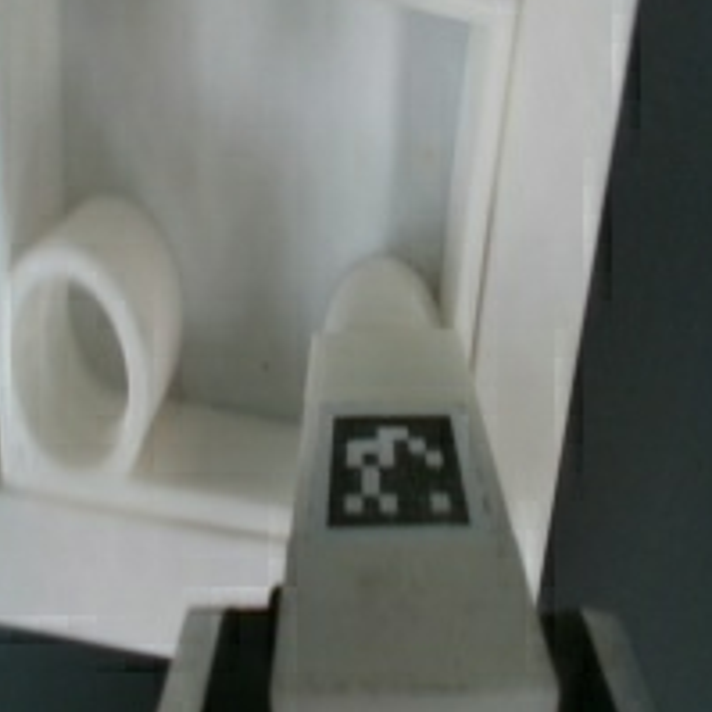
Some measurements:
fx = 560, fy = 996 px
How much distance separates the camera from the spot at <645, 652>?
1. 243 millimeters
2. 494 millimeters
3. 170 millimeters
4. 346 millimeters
3
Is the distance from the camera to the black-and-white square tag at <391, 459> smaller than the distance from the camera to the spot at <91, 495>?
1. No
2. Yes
2
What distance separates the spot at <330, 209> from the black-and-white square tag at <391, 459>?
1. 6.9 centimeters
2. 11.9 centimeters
1
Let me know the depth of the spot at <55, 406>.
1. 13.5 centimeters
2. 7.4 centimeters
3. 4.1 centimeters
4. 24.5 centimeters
1
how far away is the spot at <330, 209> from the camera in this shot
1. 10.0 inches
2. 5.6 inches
2
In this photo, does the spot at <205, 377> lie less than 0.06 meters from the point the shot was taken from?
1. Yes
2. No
2
